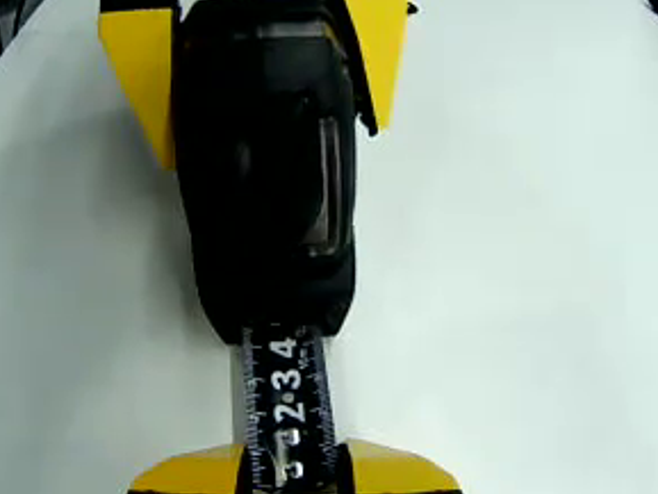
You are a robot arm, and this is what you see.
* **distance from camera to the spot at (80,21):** 11.1 in.
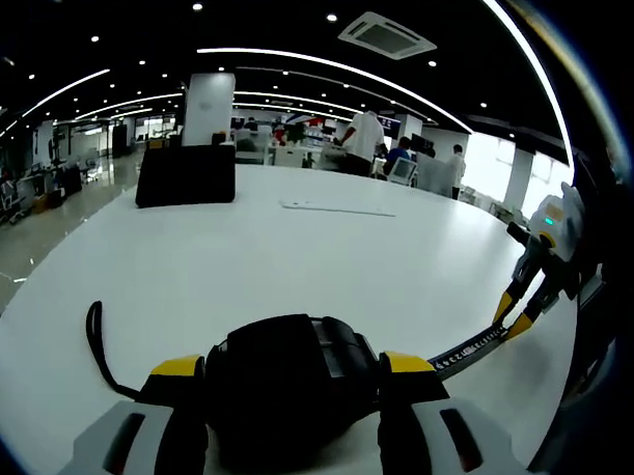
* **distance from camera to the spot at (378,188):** 35.6 in.
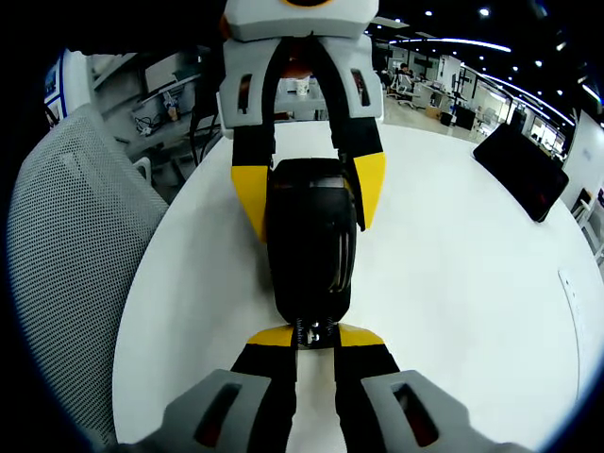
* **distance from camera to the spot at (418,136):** 14.5 in.
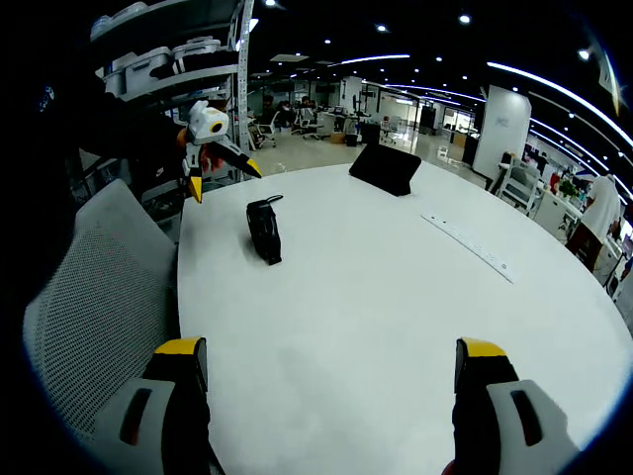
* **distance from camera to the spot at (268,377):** 8.0 in.
